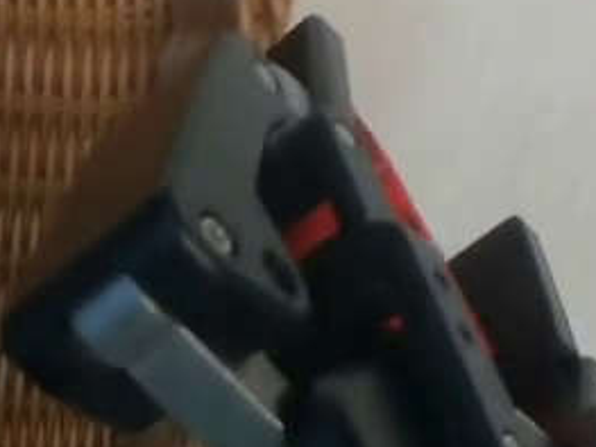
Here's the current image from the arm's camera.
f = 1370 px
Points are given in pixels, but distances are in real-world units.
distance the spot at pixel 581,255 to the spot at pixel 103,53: 171mm
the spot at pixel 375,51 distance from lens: 430mm
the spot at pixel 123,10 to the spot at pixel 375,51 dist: 79mm
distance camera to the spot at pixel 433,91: 436mm
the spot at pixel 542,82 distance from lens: 440mm
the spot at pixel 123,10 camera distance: 402mm
